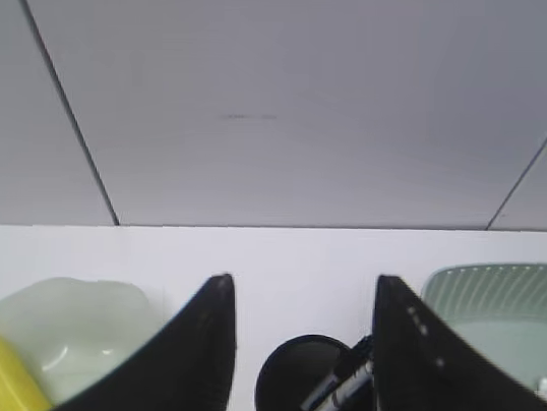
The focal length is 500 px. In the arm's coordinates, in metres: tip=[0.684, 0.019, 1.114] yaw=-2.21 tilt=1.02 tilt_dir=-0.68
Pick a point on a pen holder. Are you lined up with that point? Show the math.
Pen holder: at (313, 390)
Spot straight below the gripper: below the picture
Gap right in the picture ~ 0.031 m
Gap up in the picture ~ 0.053 m
Picture right, in the arm's axes = (cos(yaw), sin(yaw)) = (cos(-2.21), sin(-2.21)) = (-0.597, -0.803)
Picture up, in the arm's axes = (-sin(yaw), cos(yaw)) = (0.803, -0.597)
Move = gap right * picture right + gap up * picture up = 0.031 * (-0.597, -0.803) + 0.053 * (0.803, -0.597) = (0.024, -0.057) m
Goal = tip + move = (0.684, 0.019) + (0.024, -0.057) = (0.708, -0.038) m
Distance to move = sqrt(0.024**2 + (-0.057)**2) = 0.062 m
Lined up (within 0.02 m)? 0.062 >= 0.02, so no
